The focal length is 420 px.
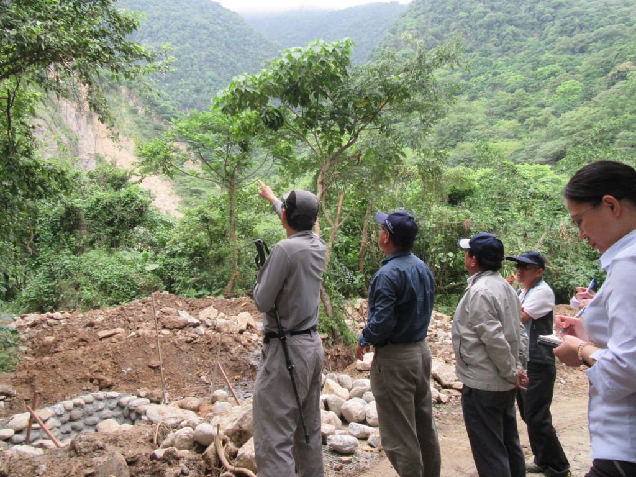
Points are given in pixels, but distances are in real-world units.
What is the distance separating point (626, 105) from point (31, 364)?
84.1 feet

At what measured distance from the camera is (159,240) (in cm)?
1391

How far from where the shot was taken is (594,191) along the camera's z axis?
1.41 metres

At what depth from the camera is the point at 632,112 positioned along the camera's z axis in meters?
19.6

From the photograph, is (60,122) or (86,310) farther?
(60,122)

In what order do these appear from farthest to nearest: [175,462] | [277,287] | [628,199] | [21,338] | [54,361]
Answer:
[21,338] → [54,361] → [175,462] → [277,287] → [628,199]

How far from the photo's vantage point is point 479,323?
254cm

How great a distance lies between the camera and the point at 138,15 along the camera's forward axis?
5.61 metres

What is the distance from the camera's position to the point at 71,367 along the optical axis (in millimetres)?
5602

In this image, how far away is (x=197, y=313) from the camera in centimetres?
777

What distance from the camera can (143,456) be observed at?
113 inches

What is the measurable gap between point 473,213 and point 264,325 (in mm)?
9427

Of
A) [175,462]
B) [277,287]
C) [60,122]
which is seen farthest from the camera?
[60,122]

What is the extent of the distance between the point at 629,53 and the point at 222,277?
103ft

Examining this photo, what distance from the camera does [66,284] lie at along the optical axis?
38.8ft

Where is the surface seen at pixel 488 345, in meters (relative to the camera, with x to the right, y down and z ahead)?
(1.03, 0.64, 2.51)

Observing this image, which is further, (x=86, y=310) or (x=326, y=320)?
(x=86, y=310)

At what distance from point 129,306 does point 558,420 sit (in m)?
6.95

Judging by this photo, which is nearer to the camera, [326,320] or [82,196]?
[326,320]

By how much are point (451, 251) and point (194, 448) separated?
8621mm

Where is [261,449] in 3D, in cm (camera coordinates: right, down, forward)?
(-30, 113, 223)

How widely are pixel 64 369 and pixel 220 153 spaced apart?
4894 mm

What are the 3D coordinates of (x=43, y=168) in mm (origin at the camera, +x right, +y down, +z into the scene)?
(-3551, -913, 5395)
